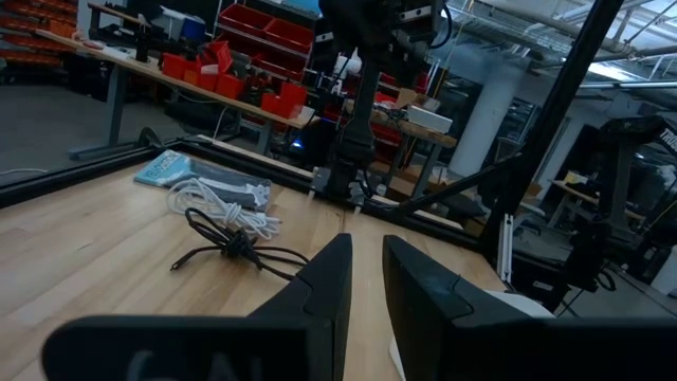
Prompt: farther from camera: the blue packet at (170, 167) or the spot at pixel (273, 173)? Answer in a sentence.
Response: The spot at pixel (273, 173) is more distant.

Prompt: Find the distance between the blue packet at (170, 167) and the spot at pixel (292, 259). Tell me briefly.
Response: roughly 0.33 m

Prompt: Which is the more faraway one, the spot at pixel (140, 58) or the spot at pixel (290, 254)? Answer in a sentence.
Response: The spot at pixel (140, 58) is the more distant one.

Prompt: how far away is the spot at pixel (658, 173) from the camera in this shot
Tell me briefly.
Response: Somewhere near 3.90 m.

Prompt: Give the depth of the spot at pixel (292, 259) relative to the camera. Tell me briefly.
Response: About 0.50 m.

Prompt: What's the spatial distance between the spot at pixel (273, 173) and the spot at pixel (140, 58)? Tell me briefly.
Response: Estimated: 2.63 m.

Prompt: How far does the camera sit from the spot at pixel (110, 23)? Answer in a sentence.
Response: Its depth is about 2.99 m.

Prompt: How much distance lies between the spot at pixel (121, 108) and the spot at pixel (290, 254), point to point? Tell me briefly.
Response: Just about 3.21 m.

